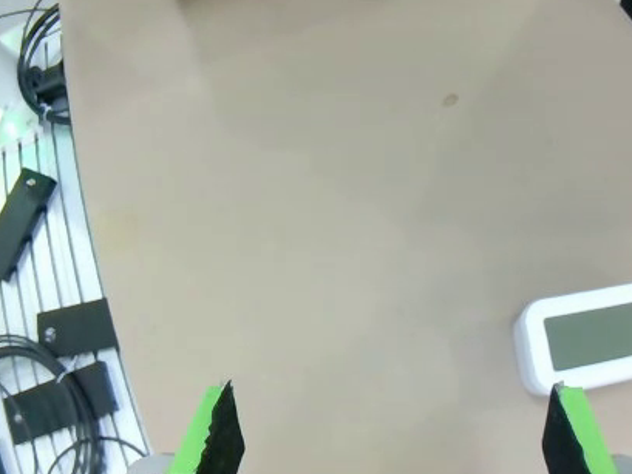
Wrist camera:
Q1. Calculate the distance from the surface at x=570, y=382 to the surface at x=33, y=20.
[A] 908 millimeters
[B] 546 millimeters
A1. [A]

Q2. farther from camera: the surface at x=365, y=27 or the surface at x=33, y=20?
[A] the surface at x=33, y=20
[B] the surface at x=365, y=27
A2. [A]

Q3. Depth to the surface at x=56, y=457, please.
[A] 388 millimeters
[B] 569 millimeters
A3. [B]

